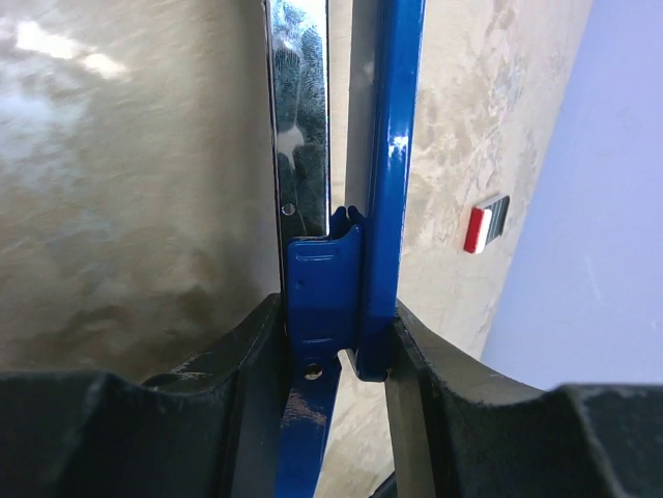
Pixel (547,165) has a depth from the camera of 53 cm.
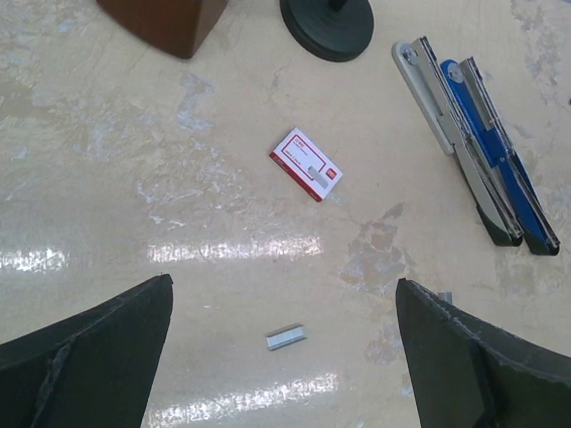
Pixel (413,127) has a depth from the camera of 47 cm.
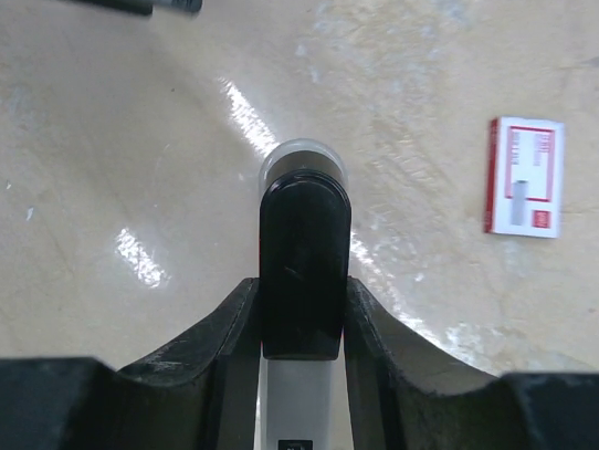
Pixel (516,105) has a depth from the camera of 26 cm.
